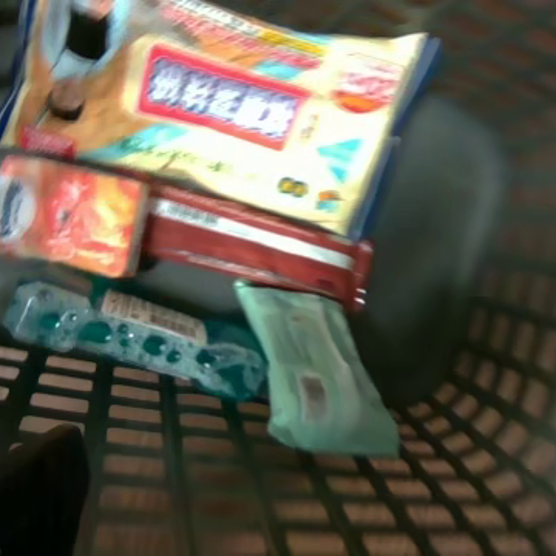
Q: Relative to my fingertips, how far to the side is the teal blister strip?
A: 109 millimeters to the left
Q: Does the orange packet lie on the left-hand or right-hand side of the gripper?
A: Left
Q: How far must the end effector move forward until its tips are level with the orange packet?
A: 192 millimeters
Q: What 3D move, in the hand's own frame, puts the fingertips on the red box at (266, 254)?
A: 37 millimeters to the left, 60 millimeters down, 235 millimeters forward
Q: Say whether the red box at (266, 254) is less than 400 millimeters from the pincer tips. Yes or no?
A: Yes
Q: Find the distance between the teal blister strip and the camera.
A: 280 millimeters
